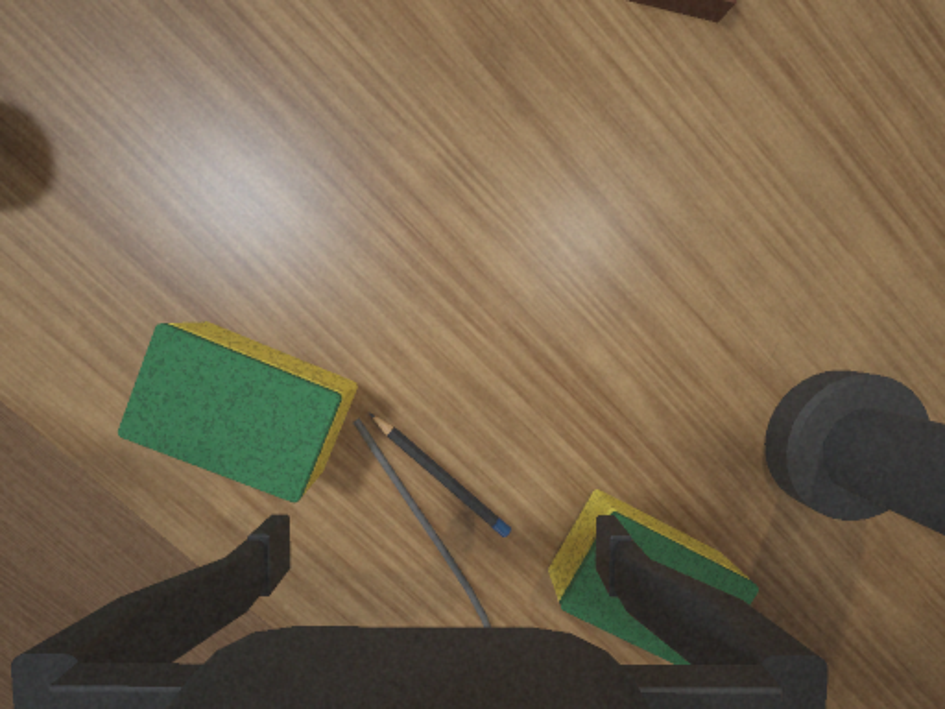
the sponge near (608, 612) L-R distance from jaws:
0.086 metres right
the sponge near (237, 408) L-R distance from jaws:
0.106 metres left
point (654, 552) L-R distance from jaws:
0.110 metres right
